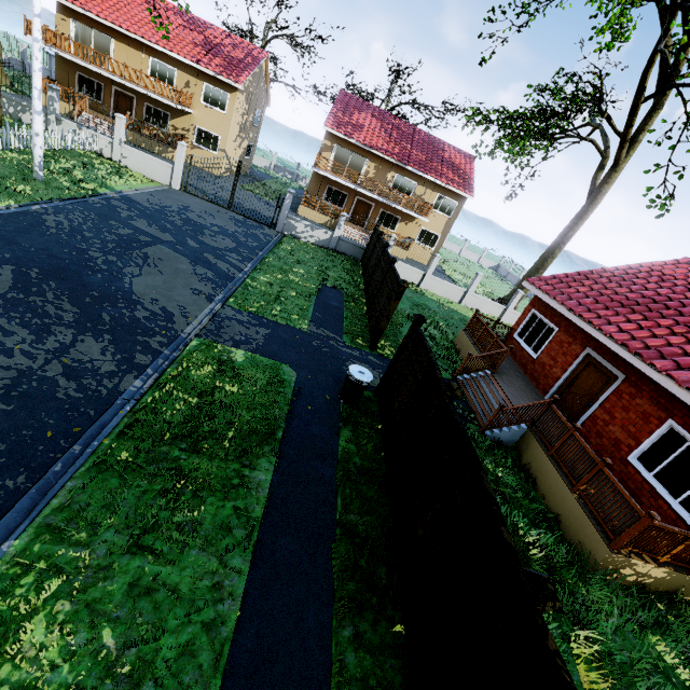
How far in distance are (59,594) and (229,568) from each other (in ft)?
5.97

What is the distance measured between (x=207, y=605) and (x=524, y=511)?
22.5ft

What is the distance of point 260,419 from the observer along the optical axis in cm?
717

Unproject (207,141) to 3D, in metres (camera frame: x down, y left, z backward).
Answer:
(-16.46, 11.13, -27.94)

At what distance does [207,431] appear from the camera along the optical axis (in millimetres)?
6457

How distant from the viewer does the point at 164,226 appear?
47.3ft

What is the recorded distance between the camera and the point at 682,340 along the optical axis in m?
9.09

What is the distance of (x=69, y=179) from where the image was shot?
14.2 m

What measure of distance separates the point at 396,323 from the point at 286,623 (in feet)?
38.7

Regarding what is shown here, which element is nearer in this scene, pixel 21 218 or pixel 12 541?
pixel 12 541

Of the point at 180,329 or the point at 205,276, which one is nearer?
the point at 180,329

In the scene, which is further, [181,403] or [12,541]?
[181,403]

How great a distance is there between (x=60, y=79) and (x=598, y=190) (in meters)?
40.6

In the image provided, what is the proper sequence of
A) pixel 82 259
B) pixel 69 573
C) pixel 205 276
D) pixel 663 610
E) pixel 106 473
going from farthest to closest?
pixel 205 276 → pixel 82 259 → pixel 663 610 → pixel 106 473 → pixel 69 573

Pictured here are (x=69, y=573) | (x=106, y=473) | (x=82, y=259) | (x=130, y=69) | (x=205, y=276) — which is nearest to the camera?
(x=69, y=573)

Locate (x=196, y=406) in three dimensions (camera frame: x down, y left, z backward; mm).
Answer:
(1239, 2962, -6895)

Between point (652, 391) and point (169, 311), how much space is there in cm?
1289

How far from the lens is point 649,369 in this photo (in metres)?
8.52

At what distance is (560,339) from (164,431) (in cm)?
1280

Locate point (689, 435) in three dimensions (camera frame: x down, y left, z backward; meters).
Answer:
(2.03, -7.78, -7.79)

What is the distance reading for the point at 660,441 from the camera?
8336 millimetres

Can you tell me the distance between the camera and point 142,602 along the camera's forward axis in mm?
4043

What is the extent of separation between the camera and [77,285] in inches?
344
